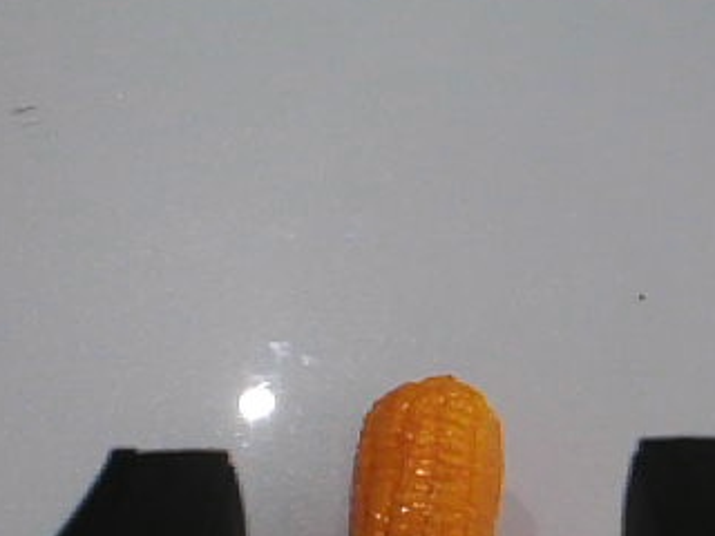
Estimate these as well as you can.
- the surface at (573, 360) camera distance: 38 centimeters
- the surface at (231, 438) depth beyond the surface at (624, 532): 26 centimeters
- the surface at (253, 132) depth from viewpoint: 47 centimeters
